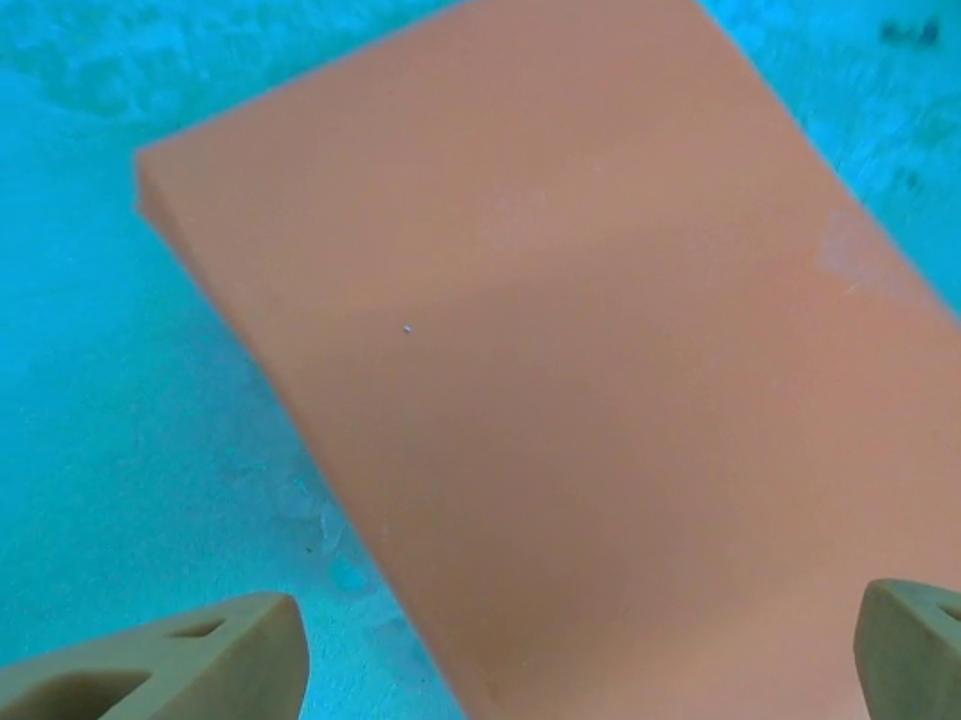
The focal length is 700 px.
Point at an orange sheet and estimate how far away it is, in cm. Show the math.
Pixel: (630, 400)
Endpoints: (381, 565), (848, 194)
Size in the image = √((848 − 381)² + (565 − 194)²) = 596 px
Real size ≈ 14.5 cm
Distance = focal length × real size ÷ size in the image = 700 × 14.5 ÷ 596 = 17.0 cm
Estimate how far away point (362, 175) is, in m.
0.171
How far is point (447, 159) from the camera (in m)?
0.174
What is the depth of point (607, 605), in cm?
14.6
